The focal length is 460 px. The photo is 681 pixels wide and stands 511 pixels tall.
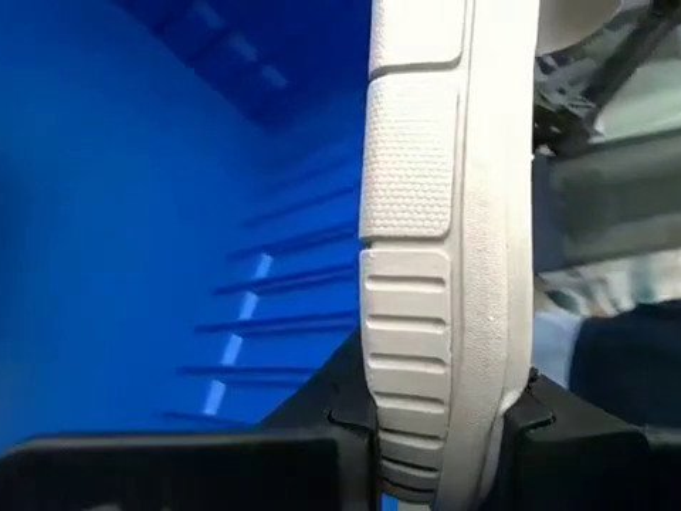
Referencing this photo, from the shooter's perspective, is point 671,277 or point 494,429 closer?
point 494,429

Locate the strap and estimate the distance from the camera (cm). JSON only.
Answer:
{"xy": [410, 425], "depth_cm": 6.7}

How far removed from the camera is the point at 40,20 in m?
0.313

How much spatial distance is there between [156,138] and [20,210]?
105mm

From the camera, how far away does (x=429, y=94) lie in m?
0.064

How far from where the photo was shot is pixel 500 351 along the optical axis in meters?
0.063

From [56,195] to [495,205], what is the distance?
0.317 m

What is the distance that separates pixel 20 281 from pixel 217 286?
0.129 metres

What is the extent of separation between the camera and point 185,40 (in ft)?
1.183

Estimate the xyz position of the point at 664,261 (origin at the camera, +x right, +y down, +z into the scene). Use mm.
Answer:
(1338, 26, 1777)

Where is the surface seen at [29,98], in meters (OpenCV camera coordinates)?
(-0.192, -0.097, 0.301)

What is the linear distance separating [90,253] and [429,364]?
306 mm

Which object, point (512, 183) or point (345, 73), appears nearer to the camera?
point (512, 183)

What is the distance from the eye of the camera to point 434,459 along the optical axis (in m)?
0.068

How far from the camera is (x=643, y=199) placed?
1.775 metres

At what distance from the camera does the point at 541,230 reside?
1.816 m

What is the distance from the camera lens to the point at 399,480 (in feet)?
0.235

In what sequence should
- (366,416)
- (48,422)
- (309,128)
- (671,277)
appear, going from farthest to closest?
1. (671,277)
2. (309,128)
3. (48,422)
4. (366,416)
